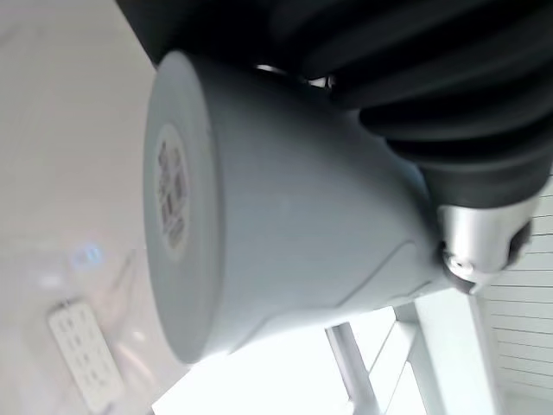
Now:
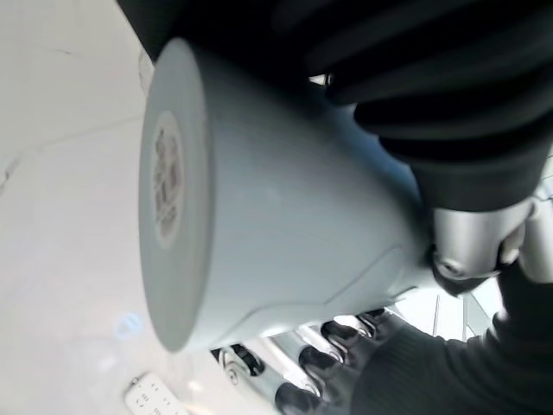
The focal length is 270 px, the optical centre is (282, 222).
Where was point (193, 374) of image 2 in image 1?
[128, 315]
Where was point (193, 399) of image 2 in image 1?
[120, 340]
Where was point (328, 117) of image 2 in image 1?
on the gripper
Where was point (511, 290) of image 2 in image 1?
moved
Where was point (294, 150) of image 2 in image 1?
moved
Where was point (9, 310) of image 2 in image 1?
out of view
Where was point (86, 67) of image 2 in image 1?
out of view
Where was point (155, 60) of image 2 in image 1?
on the gripper
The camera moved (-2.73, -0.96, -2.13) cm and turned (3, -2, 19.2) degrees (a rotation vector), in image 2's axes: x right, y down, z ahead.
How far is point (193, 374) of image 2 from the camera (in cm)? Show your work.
In image 1: (128, 315)
Lens distortion: small
Corrected for the turn = (128, 315) rotated by (-3, 2, -19.2) degrees = (178, 374)
Disparity in x = 178 - 193 = -15 px
Pixels from centre = 178 - 282 = -104 px
Depth = (focal length * move right - pixels from centre * move ahead) / disparity = (270 * (-2.73) - (-104) * (-2.13)) / (-15) = (-737.1 - 221.52) / (-15) = -958.62 / (-15) = 63.9 cm
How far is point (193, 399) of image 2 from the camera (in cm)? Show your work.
In image 1: (120, 340)
Lens distortion: small
Corrected for the turn = (120, 340) rotated by (-3, 2, -19.2) degrees = (178, 401)
Disparity in x = 178 - 193 = -15 px
Pixels from centre = 178 - 282 = -104 px
Depth = (focal length * move right - pixels from centre * move ahead) / disparity = (270 * (-2.73) - (-104) * (-2.13)) / (-15) = (-737.1 - 221.52) / (-15) = -958.62 / (-15) = 63.9 cm
